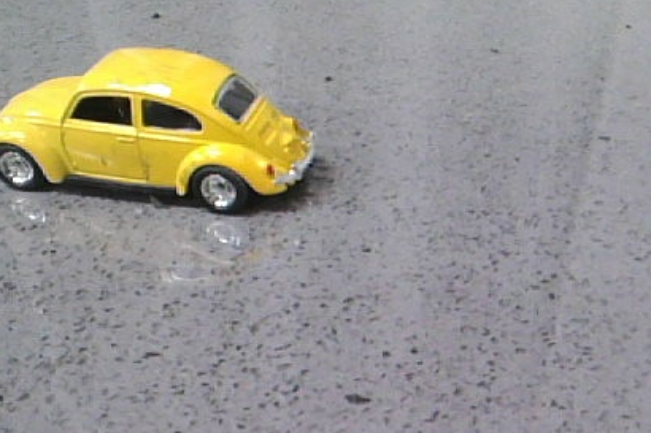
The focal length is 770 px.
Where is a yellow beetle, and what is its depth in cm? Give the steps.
Position in the image: (170, 119)
Endpoints: (3, 108), (312, 144)
Size in pixels = sqrt((312 - 3)^2 + (144 - 108)^2) = 311 px
Actual size: about 10.2 cm
Distance from the camera = focal length * actual size / size in pixels = 770 * 10.2 / 311 = 25.3 cm
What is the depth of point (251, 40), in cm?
39.2
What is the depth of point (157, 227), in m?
0.25
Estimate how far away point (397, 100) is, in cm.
33.9
